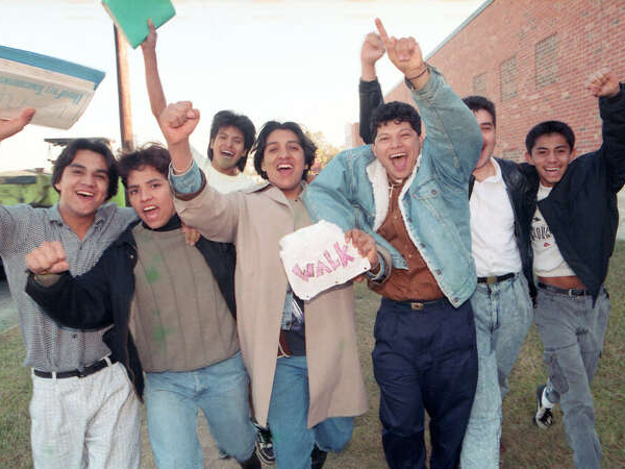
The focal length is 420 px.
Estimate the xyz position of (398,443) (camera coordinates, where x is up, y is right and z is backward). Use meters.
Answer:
(-1.27, 0.52, -2.53)

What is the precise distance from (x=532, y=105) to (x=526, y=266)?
1263cm

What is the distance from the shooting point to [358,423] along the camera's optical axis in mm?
3763

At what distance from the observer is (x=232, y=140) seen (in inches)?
165

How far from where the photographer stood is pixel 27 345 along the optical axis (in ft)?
7.10

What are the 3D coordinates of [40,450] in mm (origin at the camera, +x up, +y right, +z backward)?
(-1096, -1381, -2121)

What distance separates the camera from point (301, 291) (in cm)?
231

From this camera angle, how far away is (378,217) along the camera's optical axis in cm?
253

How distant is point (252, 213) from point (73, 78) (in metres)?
1.14

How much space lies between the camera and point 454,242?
2439mm

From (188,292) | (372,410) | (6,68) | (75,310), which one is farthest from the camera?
(372,410)

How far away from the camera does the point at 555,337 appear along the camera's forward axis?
2915 millimetres

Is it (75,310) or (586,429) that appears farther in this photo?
(586,429)

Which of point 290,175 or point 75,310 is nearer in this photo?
point 75,310

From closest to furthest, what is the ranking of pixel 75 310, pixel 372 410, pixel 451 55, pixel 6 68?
pixel 6 68 → pixel 75 310 → pixel 372 410 → pixel 451 55

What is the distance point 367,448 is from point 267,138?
8.46ft

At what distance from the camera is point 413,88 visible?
6.95ft

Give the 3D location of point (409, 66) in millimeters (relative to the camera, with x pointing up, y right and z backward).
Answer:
(828, 480, -2053)

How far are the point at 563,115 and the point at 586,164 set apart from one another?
1078 centimetres

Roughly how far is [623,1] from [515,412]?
10037 millimetres

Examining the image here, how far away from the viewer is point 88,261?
7.64ft

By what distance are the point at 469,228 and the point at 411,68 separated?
104cm
